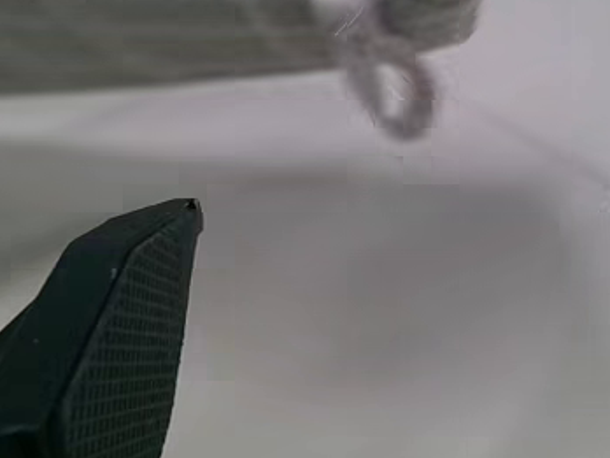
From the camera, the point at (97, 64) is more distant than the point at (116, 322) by 11.2 cm.
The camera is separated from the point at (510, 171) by 27.6 cm.
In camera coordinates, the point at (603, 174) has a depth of 27.8 cm.
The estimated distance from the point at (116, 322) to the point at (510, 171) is 23.2 cm.
